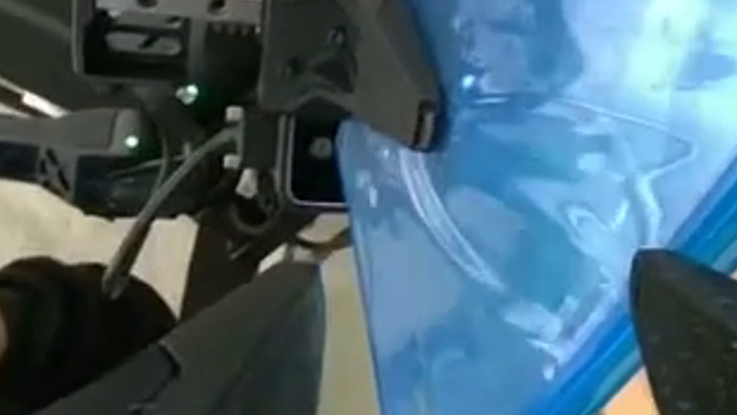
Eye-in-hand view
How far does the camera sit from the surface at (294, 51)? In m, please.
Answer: Around 0.209 m.
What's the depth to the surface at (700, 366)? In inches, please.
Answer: 3.5 in or so.
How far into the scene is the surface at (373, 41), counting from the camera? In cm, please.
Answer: Close to 19.6 cm.
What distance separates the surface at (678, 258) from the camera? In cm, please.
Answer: Maybe 10.1 cm.
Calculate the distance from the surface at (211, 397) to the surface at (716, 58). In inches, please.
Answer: About 3.1 in, straight-line.
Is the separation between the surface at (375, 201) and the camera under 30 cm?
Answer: Yes
